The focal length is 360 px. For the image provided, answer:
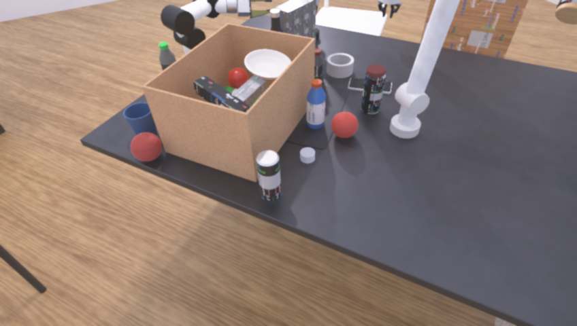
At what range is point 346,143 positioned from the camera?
1049 millimetres

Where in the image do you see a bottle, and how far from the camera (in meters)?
(316, 104), 1.037 meters

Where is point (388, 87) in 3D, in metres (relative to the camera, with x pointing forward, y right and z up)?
(1.236, 0.343, 0.259)

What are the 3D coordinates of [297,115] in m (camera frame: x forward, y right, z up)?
(1.090, 0.026, 0.145)

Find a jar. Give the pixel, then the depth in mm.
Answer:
(373,89), 1074 mm

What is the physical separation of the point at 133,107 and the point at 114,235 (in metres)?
0.89

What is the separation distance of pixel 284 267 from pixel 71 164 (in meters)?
1.40

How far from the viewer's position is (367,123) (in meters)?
1.11

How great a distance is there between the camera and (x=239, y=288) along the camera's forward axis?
149.1 cm

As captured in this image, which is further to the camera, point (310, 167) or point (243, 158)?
point (310, 167)

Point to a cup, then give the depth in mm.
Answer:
(142, 122), 1030 mm

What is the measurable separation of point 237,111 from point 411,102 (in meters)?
0.47

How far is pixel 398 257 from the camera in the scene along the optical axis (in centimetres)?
77.9

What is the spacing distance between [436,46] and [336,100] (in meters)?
0.39

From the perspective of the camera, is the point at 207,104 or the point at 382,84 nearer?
the point at 207,104

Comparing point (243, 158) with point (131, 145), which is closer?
point (243, 158)

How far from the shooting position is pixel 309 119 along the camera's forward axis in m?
1.08

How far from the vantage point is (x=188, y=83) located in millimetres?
1044

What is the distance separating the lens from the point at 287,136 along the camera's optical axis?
3.500 ft

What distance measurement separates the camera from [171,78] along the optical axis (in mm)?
970
